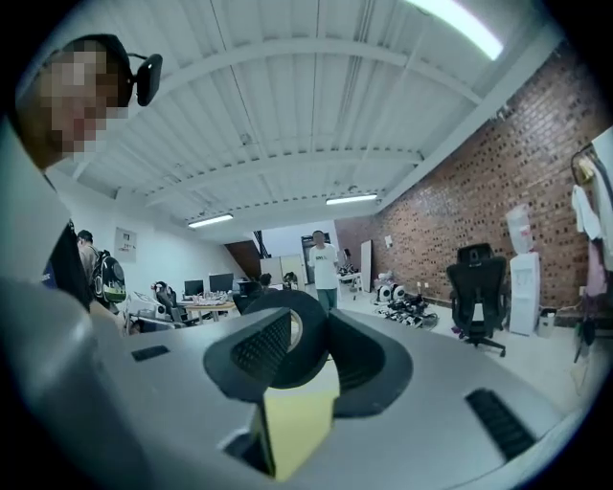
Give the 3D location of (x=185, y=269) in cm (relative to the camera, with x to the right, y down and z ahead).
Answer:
(-345.0, 81.9, 330.9)

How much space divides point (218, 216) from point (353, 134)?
305.1 centimetres

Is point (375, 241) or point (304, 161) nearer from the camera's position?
point (304, 161)

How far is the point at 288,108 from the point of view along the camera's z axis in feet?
4.270

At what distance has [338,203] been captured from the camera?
13.503ft

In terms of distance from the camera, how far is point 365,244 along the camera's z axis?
5295mm

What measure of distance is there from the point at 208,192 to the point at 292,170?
185.9 centimetres

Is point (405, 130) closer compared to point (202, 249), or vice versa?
point (405, 130)

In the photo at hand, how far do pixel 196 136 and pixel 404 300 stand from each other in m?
4.815

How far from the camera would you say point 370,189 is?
3.577m

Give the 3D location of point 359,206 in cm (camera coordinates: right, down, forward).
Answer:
(153.6, -102.1, 413.1)

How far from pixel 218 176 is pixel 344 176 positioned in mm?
2420

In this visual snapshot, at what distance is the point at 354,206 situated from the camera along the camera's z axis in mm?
4129

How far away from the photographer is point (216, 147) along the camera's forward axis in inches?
63.72

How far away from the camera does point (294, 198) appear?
366.9 centimetres

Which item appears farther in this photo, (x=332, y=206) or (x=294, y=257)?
(x=294, y=257)

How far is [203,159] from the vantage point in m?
1.740

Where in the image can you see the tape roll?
(300, 342)
